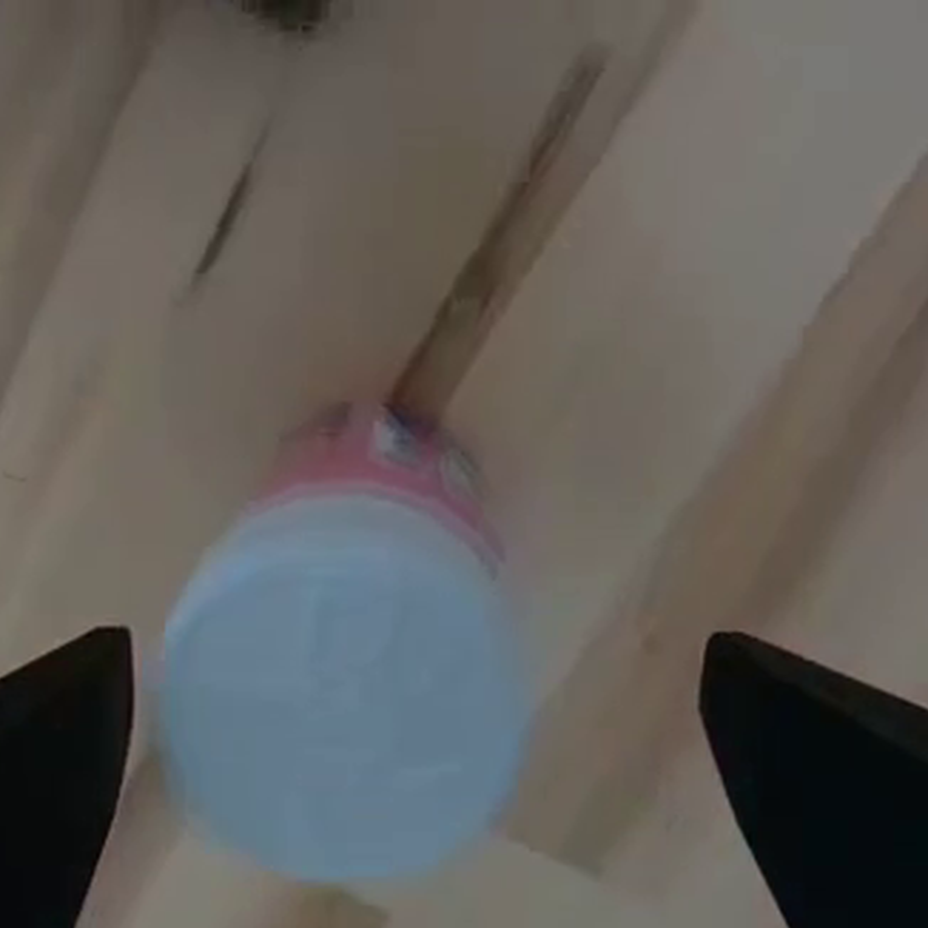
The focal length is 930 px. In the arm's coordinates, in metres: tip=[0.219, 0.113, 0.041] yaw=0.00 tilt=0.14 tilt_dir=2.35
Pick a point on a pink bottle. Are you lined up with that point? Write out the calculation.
Pink bottle: at (354, 676)
Spot straight below the gripper: (438, 682)
Gap right in the picture ≈ -0.008 m
Gap up in the picture ≈ 0.010 m
Picture right, in the arm's axes = (cos(yaw), sin(yaw)) = (cos(0.00), sin(0.00)) = (1.000, 0.000)
Picture up, in the arm's axes = (-sin(yaw), cos(yaw)) = (0.000, 1.000)
Move = gap right × picture right + gap up × picture up = -0.008 × (1.000, 0.000) + 0.010 × (0.000, 1.000) = (-0.008, 0.010) m
New position = tip + move = (0.219, 0.113) + (-0.008, 0.010) = (0.211, 0.123) m
Length of the move = √((-0.008)² + 0.010²) = 0.013 m
Lined up (within 0.02 m)? 0.013 < 0.02, so yes
